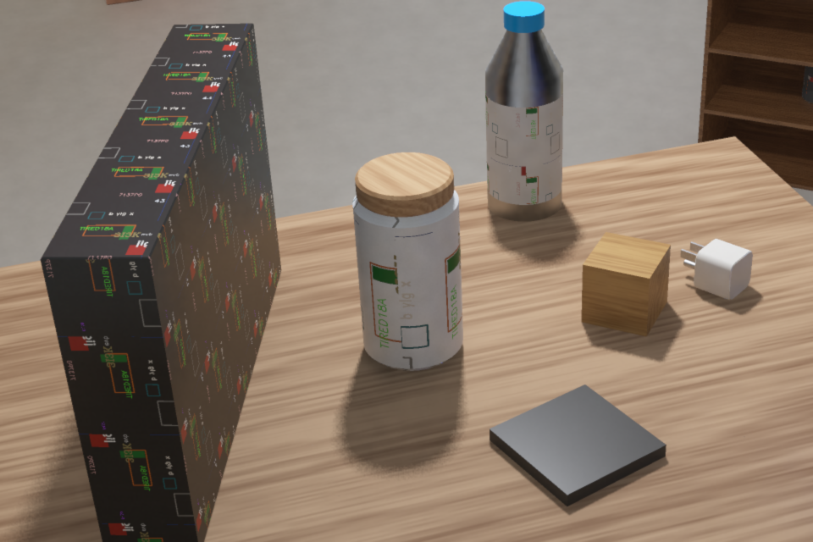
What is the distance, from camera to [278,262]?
3.352 ft

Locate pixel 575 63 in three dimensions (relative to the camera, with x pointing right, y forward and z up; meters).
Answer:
(0.425, 3.487, 0.523)

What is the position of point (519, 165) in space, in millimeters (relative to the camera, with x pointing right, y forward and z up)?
(86, 1055, 80)

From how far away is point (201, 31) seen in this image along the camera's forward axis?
923 mm

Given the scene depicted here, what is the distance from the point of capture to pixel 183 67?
2.866ft

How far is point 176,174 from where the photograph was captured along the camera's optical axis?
2.462ft

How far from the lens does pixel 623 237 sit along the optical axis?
0.962m

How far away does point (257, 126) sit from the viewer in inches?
37.13

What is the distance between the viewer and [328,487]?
0.825 m

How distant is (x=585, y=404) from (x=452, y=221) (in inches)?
5.57

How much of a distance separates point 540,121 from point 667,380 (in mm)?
240

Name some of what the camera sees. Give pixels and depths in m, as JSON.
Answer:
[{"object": "bottle", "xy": [524, 119], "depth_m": 1.034}, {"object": "jar", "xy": [408, 260], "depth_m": 0.868}]

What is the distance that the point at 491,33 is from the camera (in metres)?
3.677

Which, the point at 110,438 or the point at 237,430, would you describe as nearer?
the point at 110,438

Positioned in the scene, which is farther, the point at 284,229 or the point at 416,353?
the point at 284,229

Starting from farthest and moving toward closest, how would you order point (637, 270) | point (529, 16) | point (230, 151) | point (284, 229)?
1. point (284, 229)
2. point (529, 16)
3. point (637, 270)
4. point (230, 151)

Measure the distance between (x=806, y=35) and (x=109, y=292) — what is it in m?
2.423

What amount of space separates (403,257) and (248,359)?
131 mm
